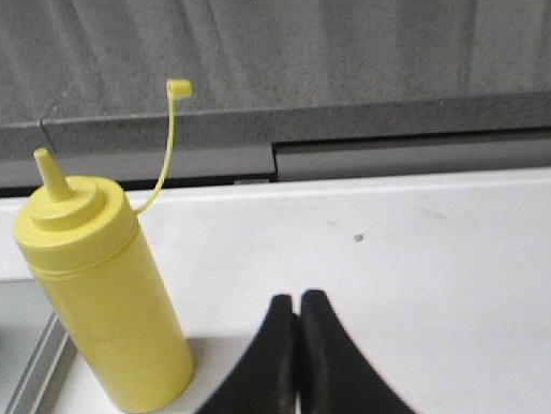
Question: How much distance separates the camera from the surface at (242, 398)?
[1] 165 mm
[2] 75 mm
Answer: 2

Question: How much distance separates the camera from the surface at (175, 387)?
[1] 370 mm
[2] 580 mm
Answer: 1

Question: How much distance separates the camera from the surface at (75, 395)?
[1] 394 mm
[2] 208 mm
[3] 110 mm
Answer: 1

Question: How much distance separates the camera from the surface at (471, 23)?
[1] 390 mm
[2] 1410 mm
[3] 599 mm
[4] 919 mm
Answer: 3

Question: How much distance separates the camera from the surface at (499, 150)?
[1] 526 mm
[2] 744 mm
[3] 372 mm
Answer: 1

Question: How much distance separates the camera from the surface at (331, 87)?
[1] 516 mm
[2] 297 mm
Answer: 1

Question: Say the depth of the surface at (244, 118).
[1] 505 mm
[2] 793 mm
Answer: 1

